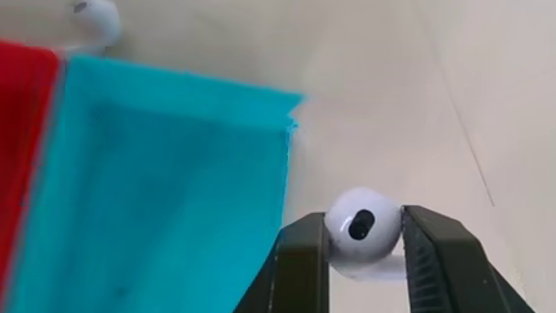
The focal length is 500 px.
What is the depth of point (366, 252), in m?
0.097
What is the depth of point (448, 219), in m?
0.089
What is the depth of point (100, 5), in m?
0.209
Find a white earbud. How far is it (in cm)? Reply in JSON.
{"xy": [363, 220], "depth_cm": 10.0}
